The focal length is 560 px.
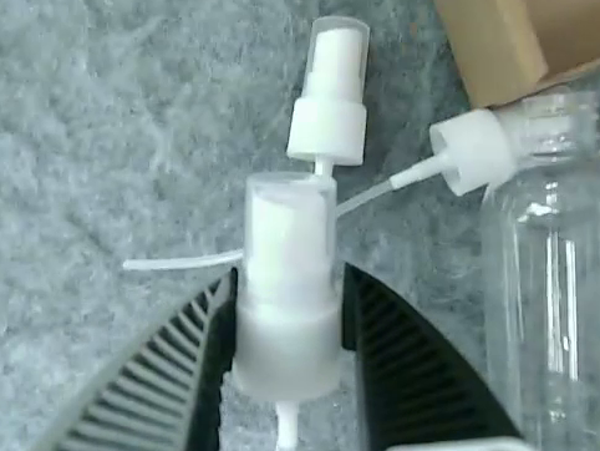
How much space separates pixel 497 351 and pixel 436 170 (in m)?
0.07

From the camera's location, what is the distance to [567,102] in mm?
151

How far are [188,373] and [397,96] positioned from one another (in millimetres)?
116

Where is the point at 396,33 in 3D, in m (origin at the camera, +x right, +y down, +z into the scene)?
(0.031, -0.061, 0.179)

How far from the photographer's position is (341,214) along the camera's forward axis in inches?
7.10

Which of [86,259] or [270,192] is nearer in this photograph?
[270,192]

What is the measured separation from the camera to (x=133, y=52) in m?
0.18

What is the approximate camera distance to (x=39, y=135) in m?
0.18

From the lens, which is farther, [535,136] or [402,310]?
[535,136]

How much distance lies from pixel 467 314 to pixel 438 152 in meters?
0.06

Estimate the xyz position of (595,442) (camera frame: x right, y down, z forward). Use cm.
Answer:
(9.6, 7.1, 18.1)

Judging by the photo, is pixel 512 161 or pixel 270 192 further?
pixel 512 161

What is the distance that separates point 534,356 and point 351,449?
0.07 meters

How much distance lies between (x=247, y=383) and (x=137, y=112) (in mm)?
101

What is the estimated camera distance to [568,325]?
18.0cm

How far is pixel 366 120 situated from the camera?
0.18 m

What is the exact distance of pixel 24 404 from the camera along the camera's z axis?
18.5cm

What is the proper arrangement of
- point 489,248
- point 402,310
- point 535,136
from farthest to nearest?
point 489,248, point 535,136, point 402,310

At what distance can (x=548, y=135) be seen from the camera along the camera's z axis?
150 mm

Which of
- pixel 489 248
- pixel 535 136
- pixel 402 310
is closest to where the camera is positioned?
pixel 402 310

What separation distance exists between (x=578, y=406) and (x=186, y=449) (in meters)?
0.15

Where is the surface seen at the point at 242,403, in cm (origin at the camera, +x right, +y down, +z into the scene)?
(-1.9, 5.8, 18.3)

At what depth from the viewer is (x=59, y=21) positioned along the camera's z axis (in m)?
0.18
